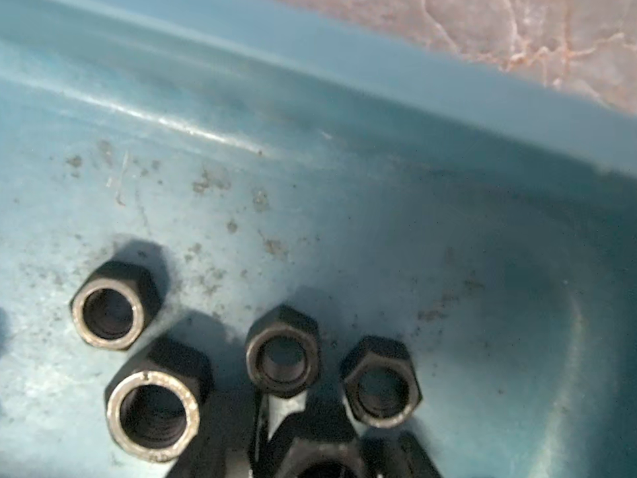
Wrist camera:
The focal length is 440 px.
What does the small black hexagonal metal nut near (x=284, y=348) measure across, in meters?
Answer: 0.017 m.
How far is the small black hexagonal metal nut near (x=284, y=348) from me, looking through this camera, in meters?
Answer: 0.110 m.
